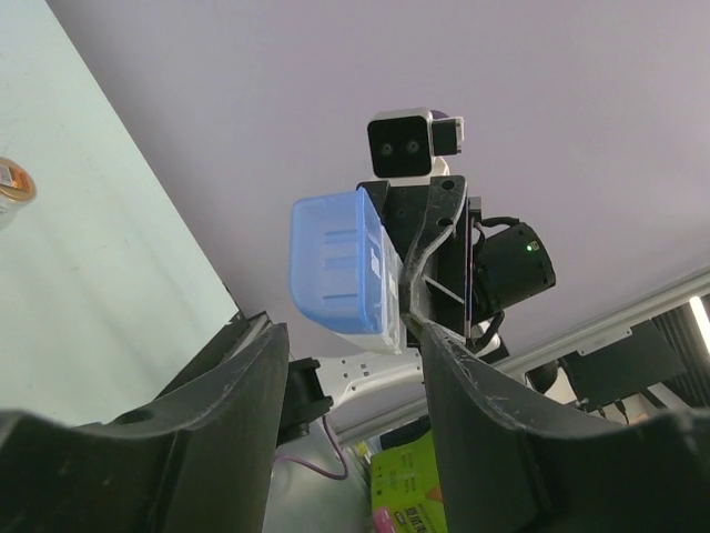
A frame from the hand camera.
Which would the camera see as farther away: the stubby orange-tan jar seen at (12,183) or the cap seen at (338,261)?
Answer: As for the stubby orange-tan jar seen at (12,183) and the cap seen at (338,261), the farther away is the stubby orange-tan jar.
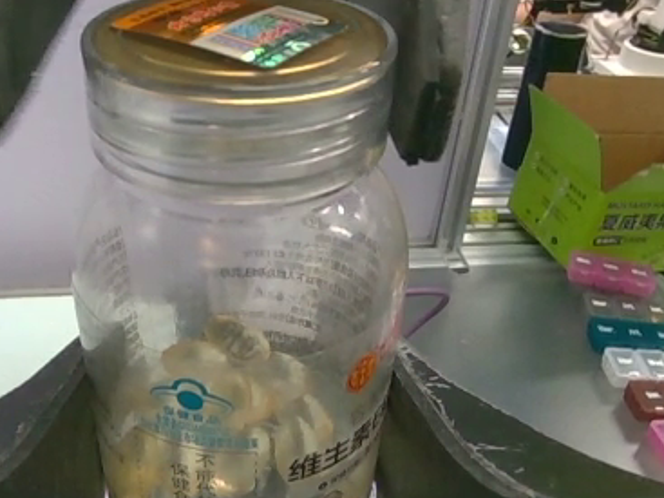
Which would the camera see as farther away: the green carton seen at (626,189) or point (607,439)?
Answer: As for the green carton seen at (626,189) and point (607,439), the farther away is the green carton seen at (626,189).
